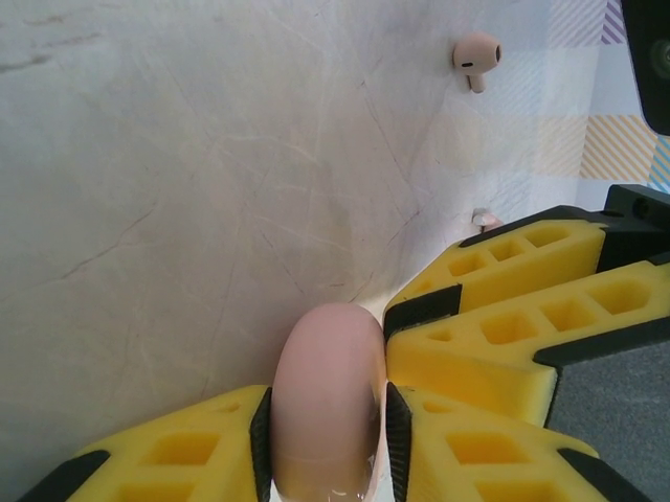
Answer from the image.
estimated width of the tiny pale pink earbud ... 0.6 inches
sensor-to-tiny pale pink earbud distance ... 5.8 inches
